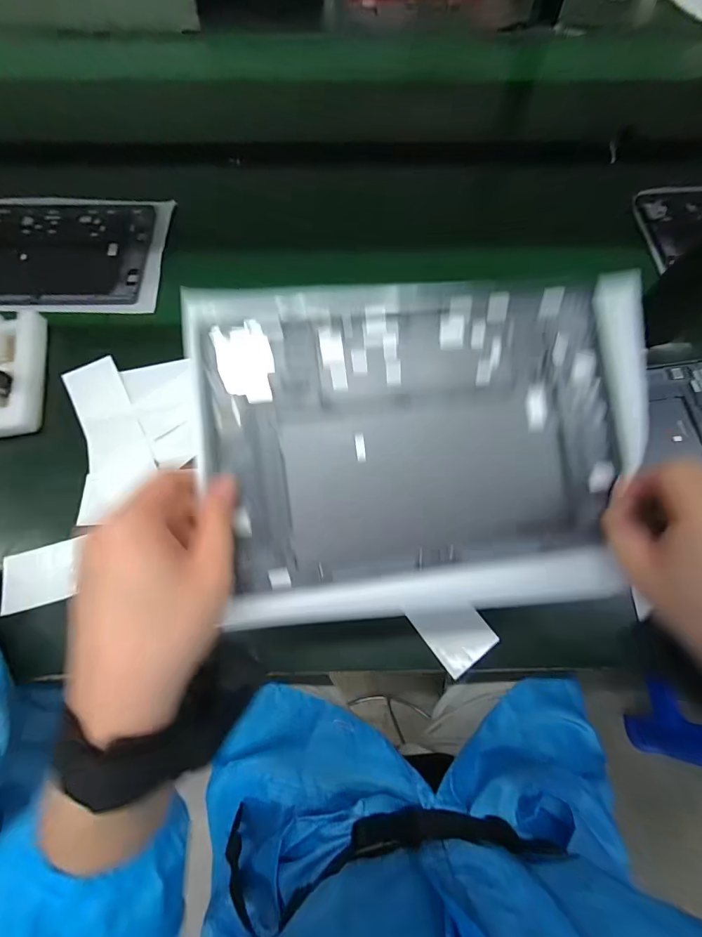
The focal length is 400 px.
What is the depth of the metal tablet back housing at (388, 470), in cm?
24.9
